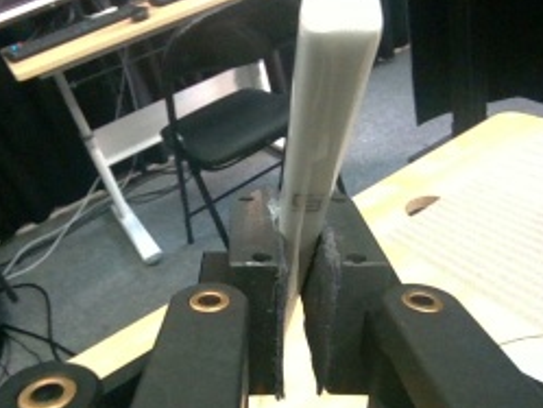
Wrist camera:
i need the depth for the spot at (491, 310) 16.8 in.
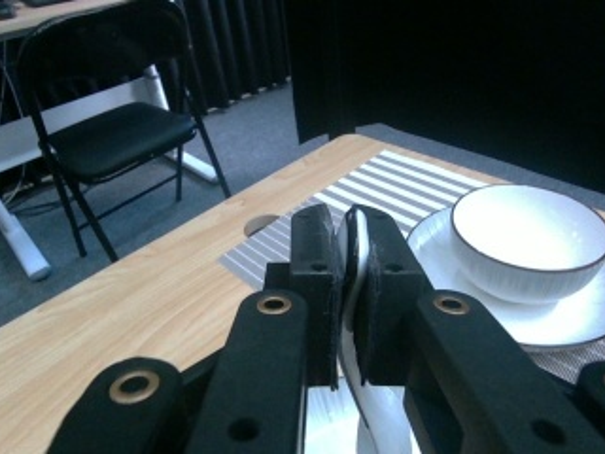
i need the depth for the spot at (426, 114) 60.1 in.
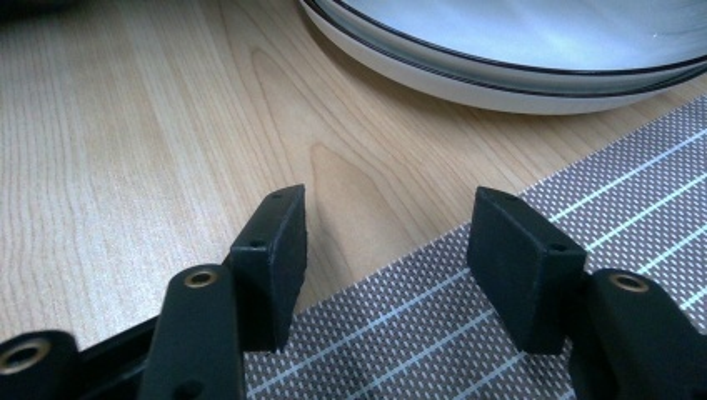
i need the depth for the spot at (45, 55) 6.0 in.
